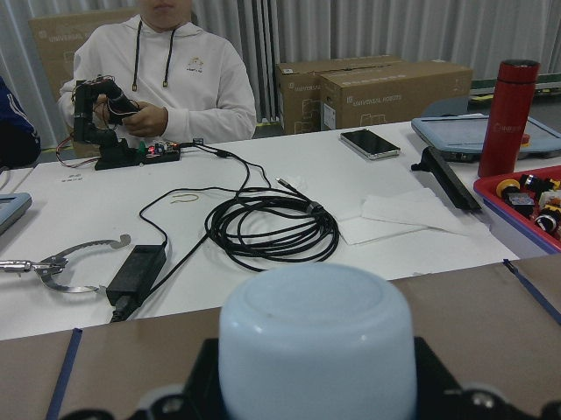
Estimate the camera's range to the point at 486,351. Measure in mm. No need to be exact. 374
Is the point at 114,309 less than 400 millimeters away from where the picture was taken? No.
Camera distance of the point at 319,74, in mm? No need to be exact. 2813
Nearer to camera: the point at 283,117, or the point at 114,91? point at 114,91
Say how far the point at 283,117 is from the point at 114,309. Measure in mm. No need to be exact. 2584
